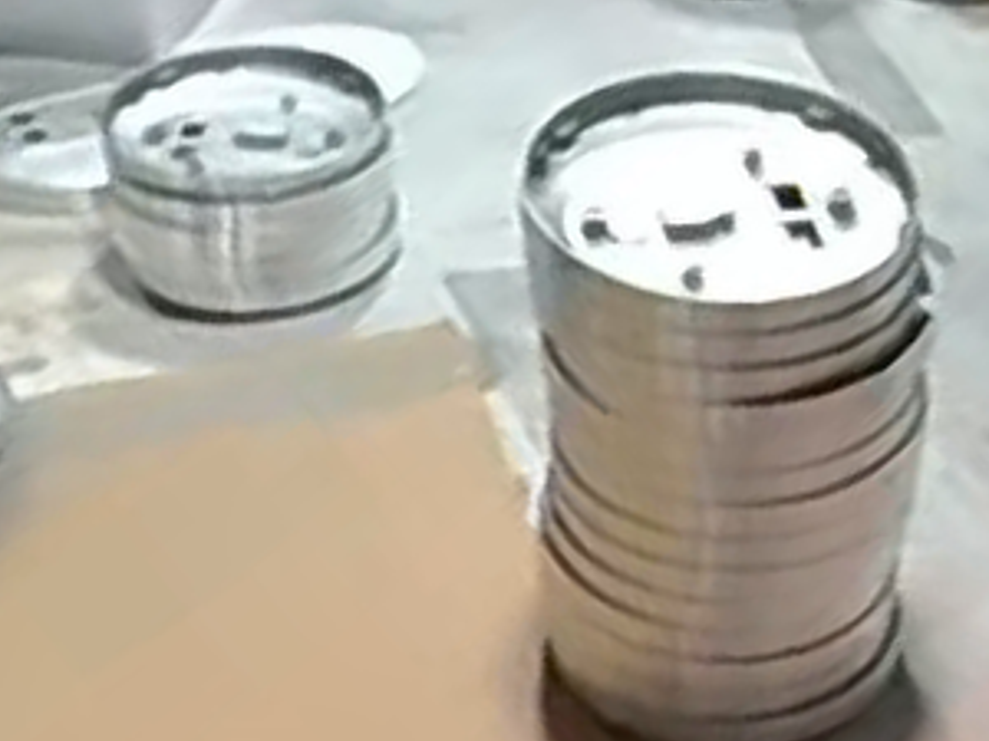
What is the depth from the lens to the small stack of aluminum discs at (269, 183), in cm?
110.4
